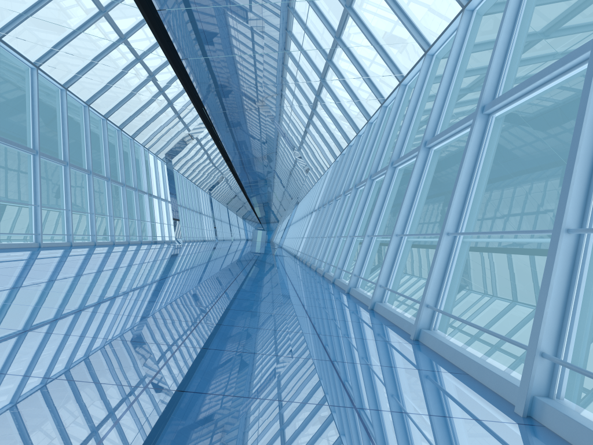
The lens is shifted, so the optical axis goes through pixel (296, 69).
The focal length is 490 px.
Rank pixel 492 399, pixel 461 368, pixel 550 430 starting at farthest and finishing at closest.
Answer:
pixel 461 368
pixel 492 399
pixel 550 430

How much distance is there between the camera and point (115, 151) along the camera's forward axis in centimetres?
3586

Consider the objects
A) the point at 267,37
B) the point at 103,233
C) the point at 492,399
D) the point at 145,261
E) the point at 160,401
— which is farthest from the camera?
the point at 103,233

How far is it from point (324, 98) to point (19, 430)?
34.9ft

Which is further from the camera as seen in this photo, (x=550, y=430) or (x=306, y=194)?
(x=306, y=194)

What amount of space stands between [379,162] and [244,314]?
21.5ft

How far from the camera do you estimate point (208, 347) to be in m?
3.28

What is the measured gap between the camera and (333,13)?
24.6ft

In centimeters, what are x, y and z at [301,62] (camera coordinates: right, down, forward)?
(9, -14, 946)

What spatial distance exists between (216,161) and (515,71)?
27.4 m

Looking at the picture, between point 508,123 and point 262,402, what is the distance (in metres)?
36.3

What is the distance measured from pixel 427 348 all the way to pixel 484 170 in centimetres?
2889

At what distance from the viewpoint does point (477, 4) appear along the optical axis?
298 inches

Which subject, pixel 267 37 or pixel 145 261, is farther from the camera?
pixel 145 261

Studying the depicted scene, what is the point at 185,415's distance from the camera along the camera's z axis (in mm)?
2037

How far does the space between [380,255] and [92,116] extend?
2550cm

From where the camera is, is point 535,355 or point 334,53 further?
point 334,53

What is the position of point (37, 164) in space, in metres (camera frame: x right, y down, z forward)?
(-6.58, 2.40, 12.45)

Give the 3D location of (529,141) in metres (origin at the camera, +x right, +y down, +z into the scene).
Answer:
(16.88, 5.23, 35.60)

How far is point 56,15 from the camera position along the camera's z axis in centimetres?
827

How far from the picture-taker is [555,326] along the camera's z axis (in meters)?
2.66

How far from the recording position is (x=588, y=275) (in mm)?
34007

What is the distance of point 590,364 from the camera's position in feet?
106
